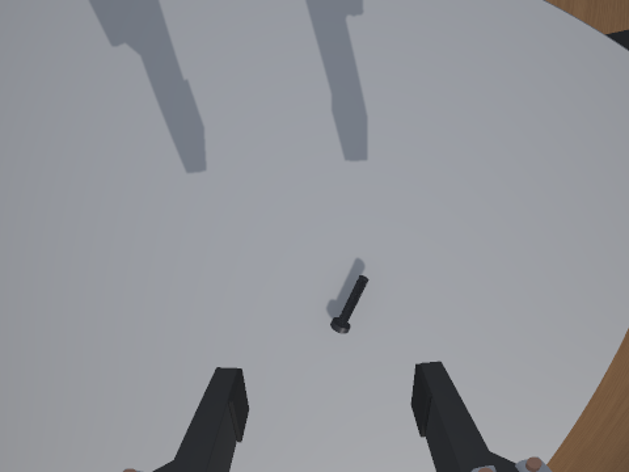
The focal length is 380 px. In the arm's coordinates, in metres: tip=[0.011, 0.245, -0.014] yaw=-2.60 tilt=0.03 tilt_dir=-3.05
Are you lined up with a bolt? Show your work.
Bolt: pixel (349, 307)
Spot straight below the gripper: (323, 303)
Gap right in the image ≈ 0.014 m
Gap up in the image ≈ 0.001 m
Image right, in the arm's axes = (cos(yaw), sin(yaw)) = (cos(-2.60), sin(-2.60)) = (-0.857, -0.516)
Image up, in the arm's axes = (-sin(yaw), cos(yaw)) = (0.516, -0.857)
Move = gap right · image right + gap up · image up = 0.014 · (-0.857, -0.516) + 0.001 · (0.516, -0.857) = (-0.011, -0.008) m
Goal = tip + move = (0.011, 0.245) + (-0.011, -0.008) = (0.000, 0.237) m
Distance to move = √((-0.011)² + (-0.008)²) = 0.014 m
Lined up (within 0.02 m)? 0.014 < 0.02, so yes
